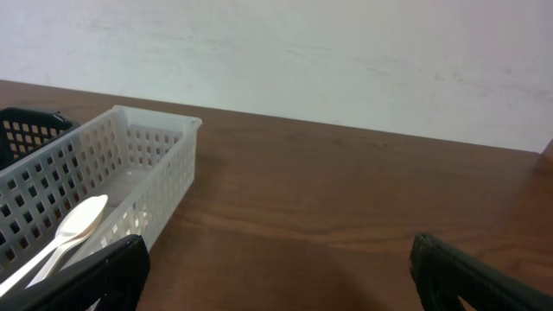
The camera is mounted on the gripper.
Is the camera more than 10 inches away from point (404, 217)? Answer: yes
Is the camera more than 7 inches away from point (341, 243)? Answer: yes
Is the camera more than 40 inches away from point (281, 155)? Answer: no
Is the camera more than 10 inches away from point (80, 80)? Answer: yes
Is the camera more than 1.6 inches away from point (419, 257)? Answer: yes
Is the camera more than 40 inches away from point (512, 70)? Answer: no
